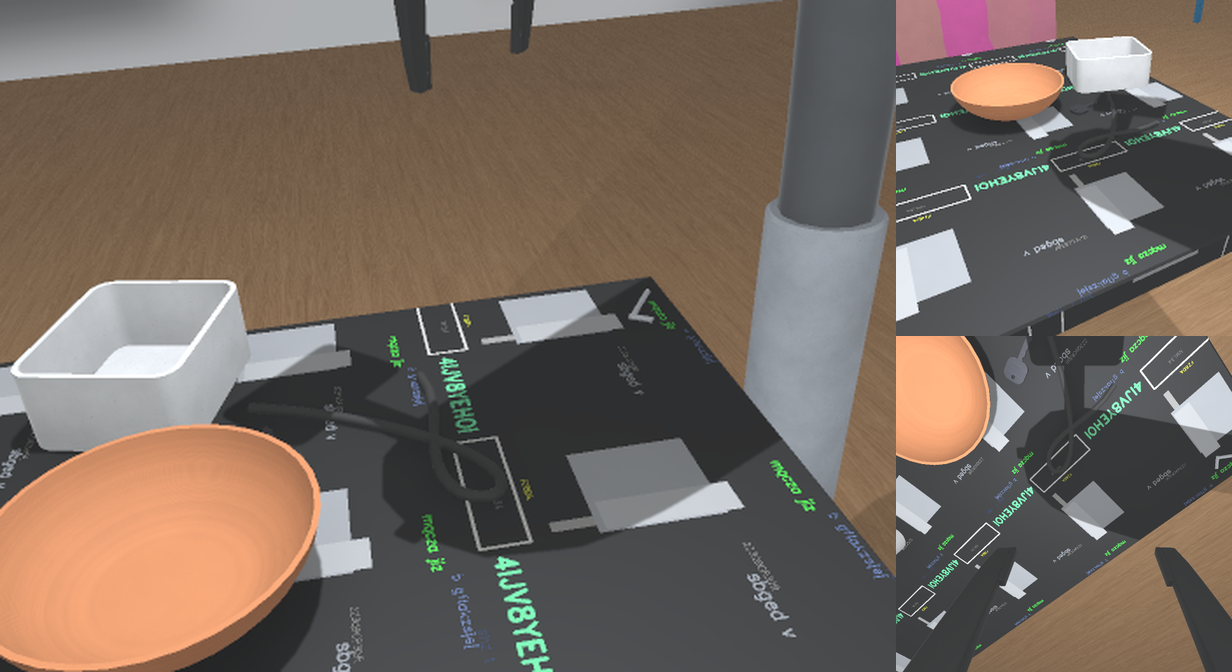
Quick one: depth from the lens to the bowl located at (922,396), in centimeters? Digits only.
29.5
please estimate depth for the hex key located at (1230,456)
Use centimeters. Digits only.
28.9
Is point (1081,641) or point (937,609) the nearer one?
point (937,609)
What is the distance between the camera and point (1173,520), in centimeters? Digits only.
109.1
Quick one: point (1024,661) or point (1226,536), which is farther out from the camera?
point (1024,661)
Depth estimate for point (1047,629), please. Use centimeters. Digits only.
150.1
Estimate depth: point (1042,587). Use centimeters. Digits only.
42.0
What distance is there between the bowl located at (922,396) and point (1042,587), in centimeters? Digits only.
31.9
